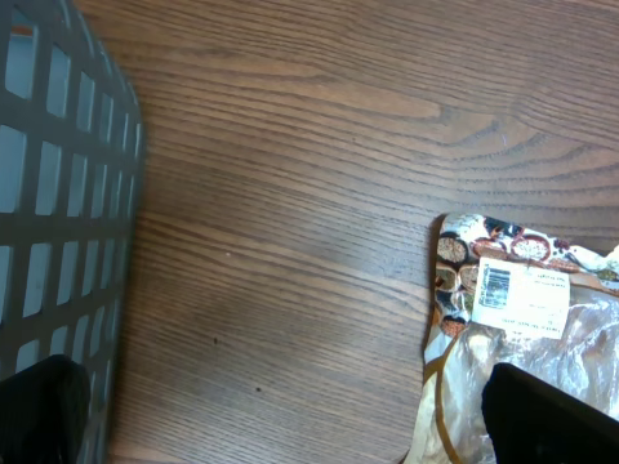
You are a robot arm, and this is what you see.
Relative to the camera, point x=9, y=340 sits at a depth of 13.8 cm.
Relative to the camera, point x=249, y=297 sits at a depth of 29.1 cm.
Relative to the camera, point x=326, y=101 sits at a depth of 29.4 cm.
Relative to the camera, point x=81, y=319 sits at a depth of 20.0 cm.
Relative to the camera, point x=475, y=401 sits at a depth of 26.8 cm.
